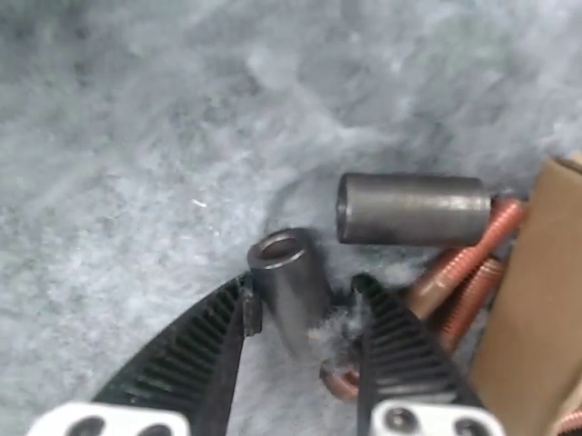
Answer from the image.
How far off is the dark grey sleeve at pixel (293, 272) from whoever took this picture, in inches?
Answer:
4.5 inches
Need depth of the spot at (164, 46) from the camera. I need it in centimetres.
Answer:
9.8 centimetres
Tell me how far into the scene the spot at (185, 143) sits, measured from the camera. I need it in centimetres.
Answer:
10.8 centimetres
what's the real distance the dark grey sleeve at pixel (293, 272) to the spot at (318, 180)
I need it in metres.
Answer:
0.027 metres
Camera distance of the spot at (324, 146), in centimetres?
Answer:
11.2 centimetres
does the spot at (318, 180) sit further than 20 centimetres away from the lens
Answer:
no
